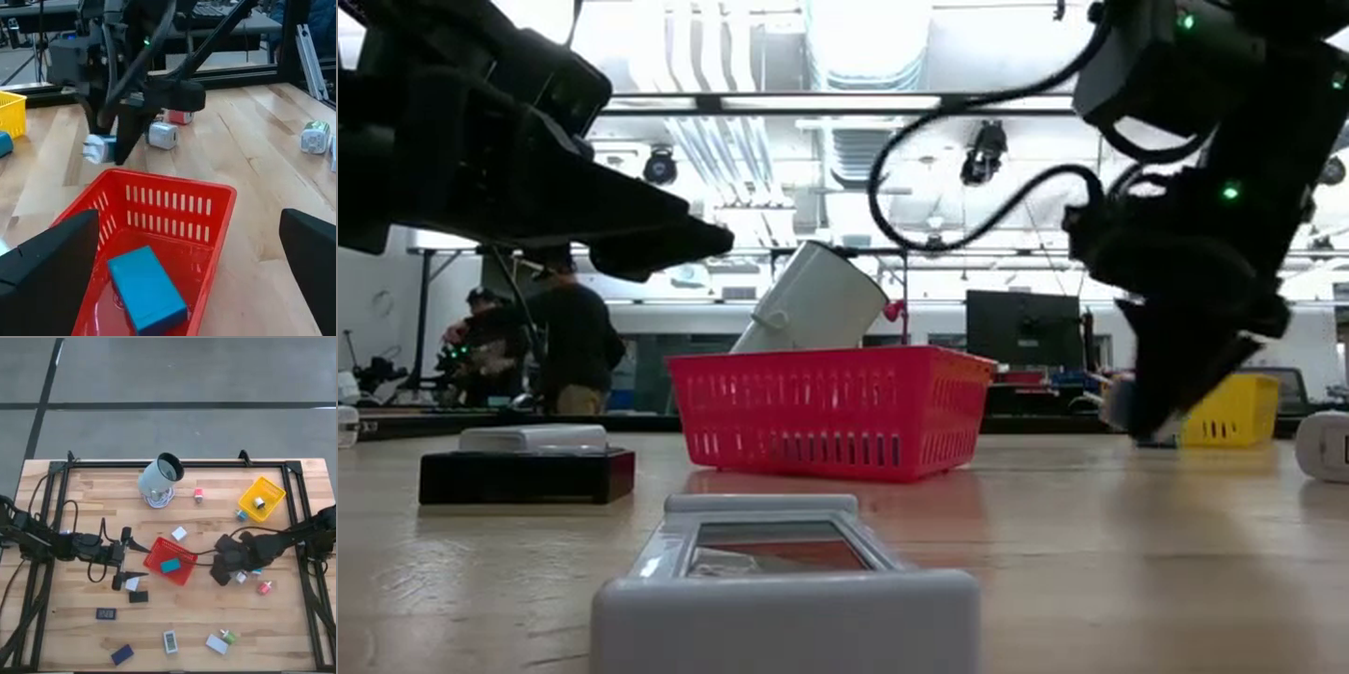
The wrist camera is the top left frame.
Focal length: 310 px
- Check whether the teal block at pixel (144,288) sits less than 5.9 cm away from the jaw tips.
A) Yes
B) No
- B
